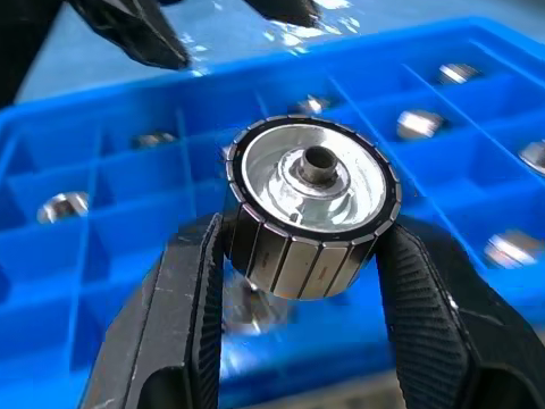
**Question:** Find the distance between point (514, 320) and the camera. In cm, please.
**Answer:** 6.8 centimetres.

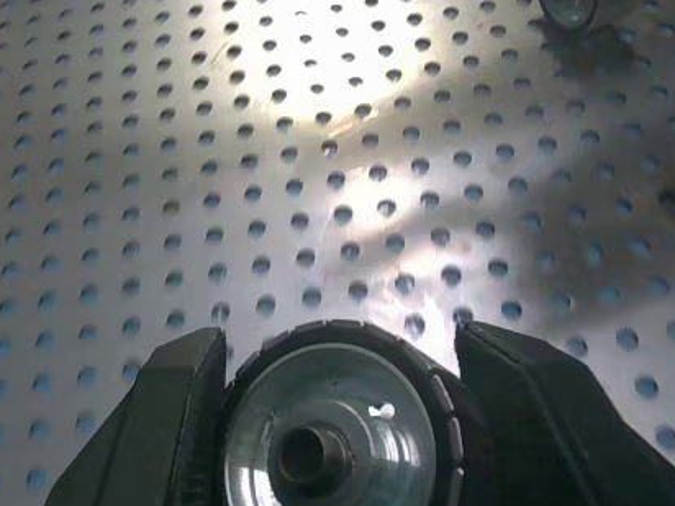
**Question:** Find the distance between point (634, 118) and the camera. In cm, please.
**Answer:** 23.3 centimetres.

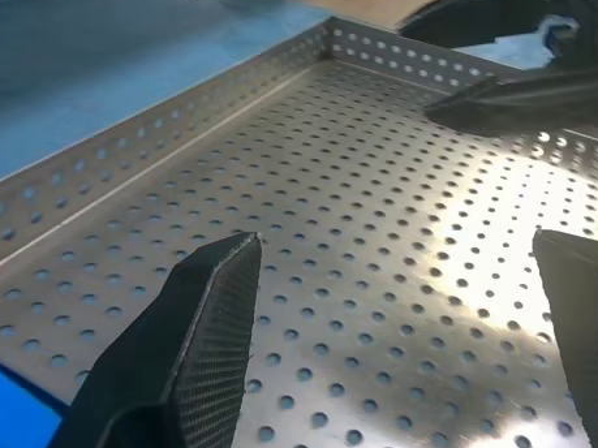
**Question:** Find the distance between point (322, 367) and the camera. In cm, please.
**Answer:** 21.8 centimetres.

